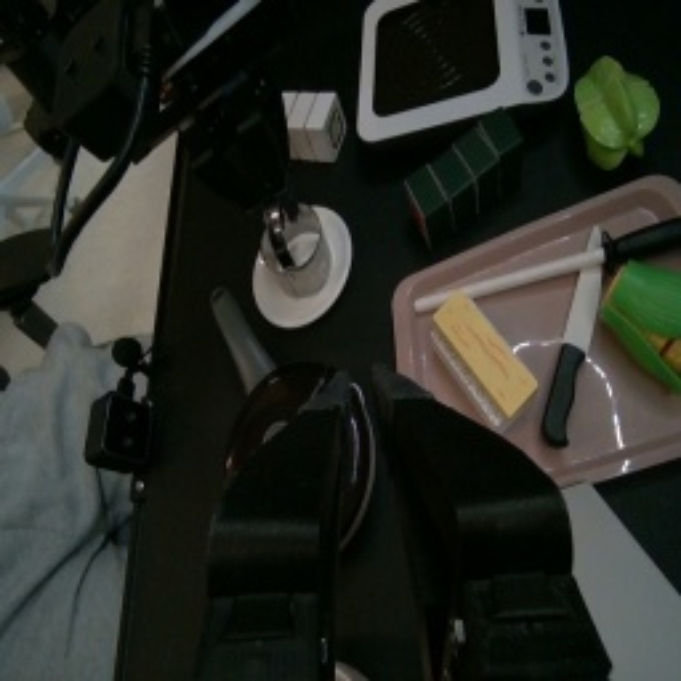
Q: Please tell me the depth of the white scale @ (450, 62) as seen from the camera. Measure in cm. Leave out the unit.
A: 37.8
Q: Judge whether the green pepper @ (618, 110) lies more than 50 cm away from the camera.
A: no
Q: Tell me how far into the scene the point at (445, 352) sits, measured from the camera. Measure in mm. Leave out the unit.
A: 302
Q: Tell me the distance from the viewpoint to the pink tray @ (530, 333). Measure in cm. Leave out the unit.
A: 29.7
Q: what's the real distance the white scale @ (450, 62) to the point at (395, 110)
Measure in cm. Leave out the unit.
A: 6.0
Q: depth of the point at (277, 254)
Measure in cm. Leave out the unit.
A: 34.9
